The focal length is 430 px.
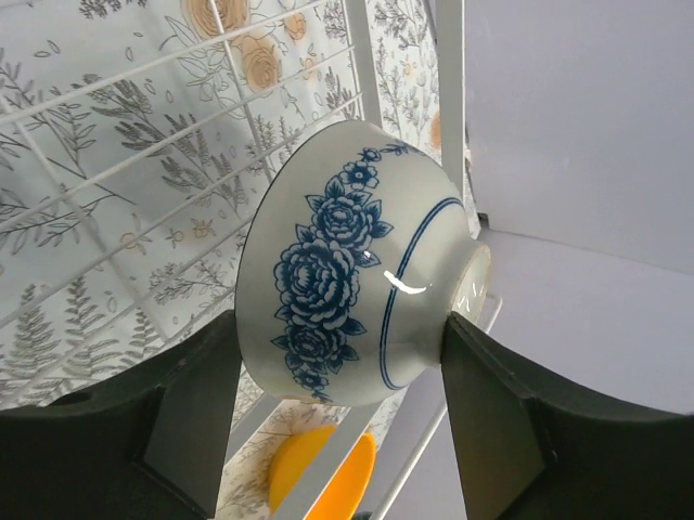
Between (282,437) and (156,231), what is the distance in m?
0.227

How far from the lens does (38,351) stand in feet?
0.619

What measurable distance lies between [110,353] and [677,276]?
26.42 inches

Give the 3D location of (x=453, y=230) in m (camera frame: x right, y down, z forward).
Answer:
(0.035, -0.011, 0.139)

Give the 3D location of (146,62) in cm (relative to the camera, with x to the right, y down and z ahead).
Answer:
(-9.2, -9.3, 19.3)

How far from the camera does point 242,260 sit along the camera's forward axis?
0.416 ft

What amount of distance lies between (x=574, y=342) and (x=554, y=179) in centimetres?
22.4

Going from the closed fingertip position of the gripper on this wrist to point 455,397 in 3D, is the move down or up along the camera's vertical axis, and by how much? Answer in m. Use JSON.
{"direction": "down", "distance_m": 0.019}

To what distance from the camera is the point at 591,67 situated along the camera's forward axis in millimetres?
380

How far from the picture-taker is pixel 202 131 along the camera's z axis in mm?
226

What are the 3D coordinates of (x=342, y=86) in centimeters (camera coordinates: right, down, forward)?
(-0.4, -12.9, 30.7)

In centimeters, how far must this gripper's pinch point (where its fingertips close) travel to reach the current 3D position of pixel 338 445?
10.7

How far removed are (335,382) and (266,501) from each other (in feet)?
0.995

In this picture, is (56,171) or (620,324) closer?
(56,171)

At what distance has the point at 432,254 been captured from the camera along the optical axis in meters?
0.130

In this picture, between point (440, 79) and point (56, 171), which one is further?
point (440, 79)

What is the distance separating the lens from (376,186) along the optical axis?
129 mm

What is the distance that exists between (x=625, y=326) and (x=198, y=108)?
590mm

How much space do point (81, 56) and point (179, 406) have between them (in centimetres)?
16.1

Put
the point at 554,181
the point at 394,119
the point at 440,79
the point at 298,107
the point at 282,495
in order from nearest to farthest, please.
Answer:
1. the point at 440,79
2. the point at 298,107
3. the point at 282,495
4. the point at 394,119
5. the point at 554,181

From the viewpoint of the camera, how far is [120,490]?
6.6cm

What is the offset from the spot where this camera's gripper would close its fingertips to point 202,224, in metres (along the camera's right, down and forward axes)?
(-0.081, -0.042, 0.093)

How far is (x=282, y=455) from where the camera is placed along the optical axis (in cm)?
35.7

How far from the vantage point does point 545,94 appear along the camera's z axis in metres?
0.432

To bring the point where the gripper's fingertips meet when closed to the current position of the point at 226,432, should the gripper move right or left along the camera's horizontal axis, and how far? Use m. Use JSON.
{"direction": "left", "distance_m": 0.032}

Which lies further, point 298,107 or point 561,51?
point 561,51

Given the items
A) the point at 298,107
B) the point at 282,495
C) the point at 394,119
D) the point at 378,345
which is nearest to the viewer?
the point at 378,345
